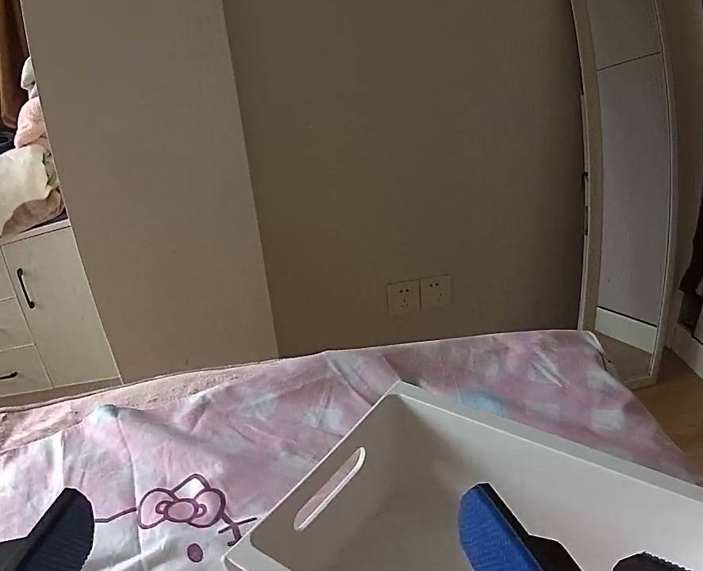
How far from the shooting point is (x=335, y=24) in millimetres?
917

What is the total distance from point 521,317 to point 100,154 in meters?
1.142

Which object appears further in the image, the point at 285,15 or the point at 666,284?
the point at 666,284

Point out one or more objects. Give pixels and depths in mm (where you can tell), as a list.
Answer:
- white bin [595,503]: 273 mm
- leaning mirror [628,147]
- pink Hello Kitty bedspread [170,519]: 338 mm

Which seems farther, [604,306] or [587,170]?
[604,306]

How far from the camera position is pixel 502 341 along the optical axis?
0.555 metres

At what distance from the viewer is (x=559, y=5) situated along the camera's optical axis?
3.262 feet

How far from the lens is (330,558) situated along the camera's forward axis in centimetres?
31.3

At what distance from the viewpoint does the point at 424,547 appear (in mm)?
326

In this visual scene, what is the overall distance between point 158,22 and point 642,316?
1558mm

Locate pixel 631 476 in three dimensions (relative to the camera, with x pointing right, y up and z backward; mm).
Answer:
(181, -109, -253)

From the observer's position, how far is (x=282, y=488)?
0.370 metres

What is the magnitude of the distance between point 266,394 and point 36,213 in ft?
3.443

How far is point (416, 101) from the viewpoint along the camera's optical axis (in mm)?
1031

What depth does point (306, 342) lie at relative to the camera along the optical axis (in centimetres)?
120.2

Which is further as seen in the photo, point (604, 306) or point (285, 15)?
point (604, 306)

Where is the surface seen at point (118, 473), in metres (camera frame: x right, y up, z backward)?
(-0.215, -0.172, -0.392)

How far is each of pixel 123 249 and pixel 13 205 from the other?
1.642 feet
